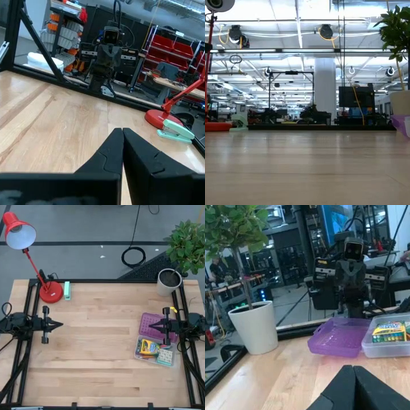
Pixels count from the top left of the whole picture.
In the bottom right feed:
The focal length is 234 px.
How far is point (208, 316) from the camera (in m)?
4.089
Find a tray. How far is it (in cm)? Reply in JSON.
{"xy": [339, 338], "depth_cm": 65.3}
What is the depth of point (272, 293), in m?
4.949
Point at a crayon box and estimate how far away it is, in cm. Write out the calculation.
Position in the image: (393, 334)
Edge pixels: (373, 332), (406, 331)
Size in pixels = √((406 − 373)² + (332 − 331)²) = 33 px
Real size ≈ 7.5 cm
Distance = focal length × real size / size in pixels = 234 × 7.5 / 33 = 53.2 cm
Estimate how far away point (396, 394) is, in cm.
7.6
